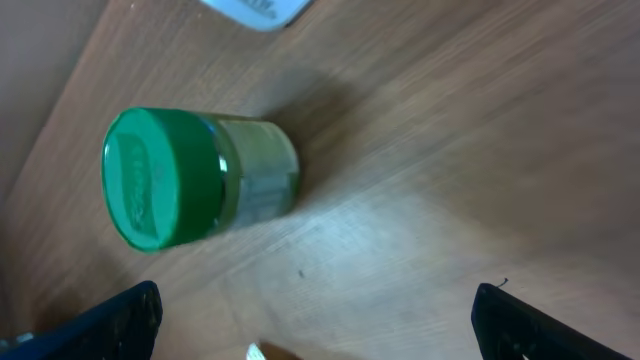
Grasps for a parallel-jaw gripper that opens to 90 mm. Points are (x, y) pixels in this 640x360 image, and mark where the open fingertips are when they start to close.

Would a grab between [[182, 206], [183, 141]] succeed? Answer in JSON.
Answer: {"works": false, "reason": "too_narrow"}

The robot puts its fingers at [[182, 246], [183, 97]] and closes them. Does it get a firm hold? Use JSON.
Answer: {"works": true}

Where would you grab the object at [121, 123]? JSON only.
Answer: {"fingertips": [[185, 92], [202, 258]]}

